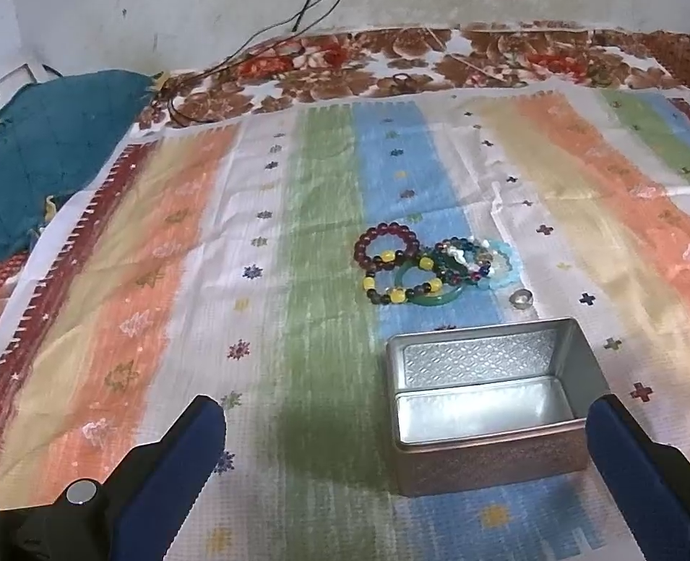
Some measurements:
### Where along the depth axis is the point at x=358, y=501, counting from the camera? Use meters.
0.277 m

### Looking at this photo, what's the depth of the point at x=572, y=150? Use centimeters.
60.5 cm

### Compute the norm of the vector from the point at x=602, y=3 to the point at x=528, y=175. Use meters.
0.822 m

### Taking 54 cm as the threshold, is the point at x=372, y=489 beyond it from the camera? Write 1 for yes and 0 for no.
0

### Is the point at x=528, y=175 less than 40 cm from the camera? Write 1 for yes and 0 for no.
0

